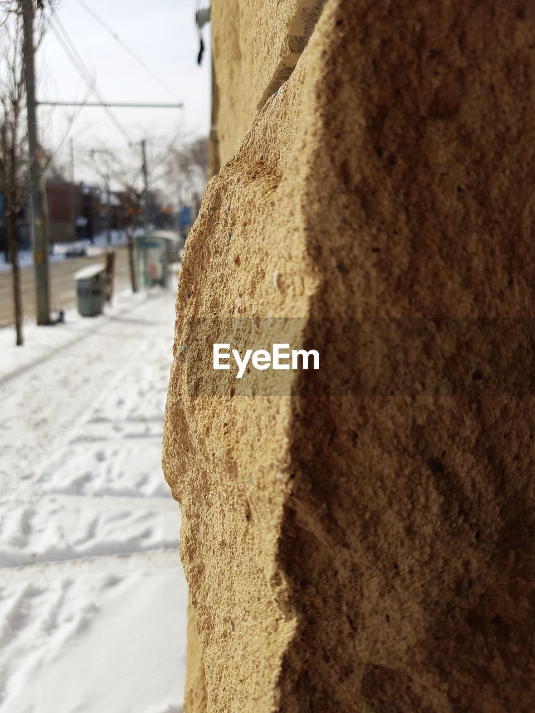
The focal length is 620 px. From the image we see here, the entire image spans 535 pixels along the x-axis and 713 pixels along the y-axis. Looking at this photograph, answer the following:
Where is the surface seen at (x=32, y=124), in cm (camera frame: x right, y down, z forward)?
(-283, -279, 743)

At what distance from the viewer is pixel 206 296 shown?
3.80ft

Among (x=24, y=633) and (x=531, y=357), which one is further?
(x=24, y=633)

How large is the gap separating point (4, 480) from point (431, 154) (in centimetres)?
343

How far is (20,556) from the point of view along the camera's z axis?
109 inches

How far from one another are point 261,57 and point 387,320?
29.0 inches

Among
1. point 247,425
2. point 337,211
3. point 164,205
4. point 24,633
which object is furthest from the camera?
point 164,205

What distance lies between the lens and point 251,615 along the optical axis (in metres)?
1.02

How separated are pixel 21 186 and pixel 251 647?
7.87 meters

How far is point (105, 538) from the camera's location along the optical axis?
2943 mm

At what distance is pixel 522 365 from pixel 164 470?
85 centimetres

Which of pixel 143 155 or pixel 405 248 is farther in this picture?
pixel 143 155

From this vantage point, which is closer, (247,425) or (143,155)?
(247,425)

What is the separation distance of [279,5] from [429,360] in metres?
0.72

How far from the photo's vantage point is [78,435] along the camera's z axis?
4.41 metres

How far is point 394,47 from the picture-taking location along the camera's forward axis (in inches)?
32.6

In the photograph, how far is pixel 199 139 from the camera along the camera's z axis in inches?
733

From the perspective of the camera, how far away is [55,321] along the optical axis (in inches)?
366

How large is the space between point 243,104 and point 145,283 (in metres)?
13.4

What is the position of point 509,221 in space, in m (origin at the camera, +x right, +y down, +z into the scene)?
(0.34, -0.19, 0.88)

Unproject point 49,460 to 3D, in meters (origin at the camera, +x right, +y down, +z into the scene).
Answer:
(-1.39, 0.66, 3.94)

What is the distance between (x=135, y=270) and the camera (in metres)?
15.8

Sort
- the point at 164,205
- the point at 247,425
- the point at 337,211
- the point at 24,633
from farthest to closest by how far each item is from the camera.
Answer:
the point at 164,205 > the point at 24,633 > the point at 247,425 > the point at 337,211
